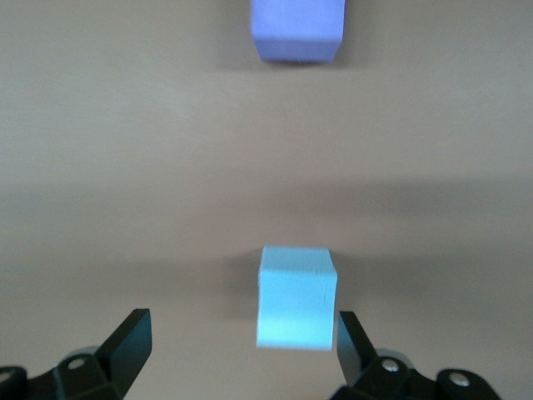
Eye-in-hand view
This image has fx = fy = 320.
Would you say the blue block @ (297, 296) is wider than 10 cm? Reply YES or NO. NO.
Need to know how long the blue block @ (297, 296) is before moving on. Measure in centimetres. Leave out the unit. 8.5
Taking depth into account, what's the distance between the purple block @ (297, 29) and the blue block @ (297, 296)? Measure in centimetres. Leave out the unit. 18.5
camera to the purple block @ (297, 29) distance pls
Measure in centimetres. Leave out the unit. 21.0
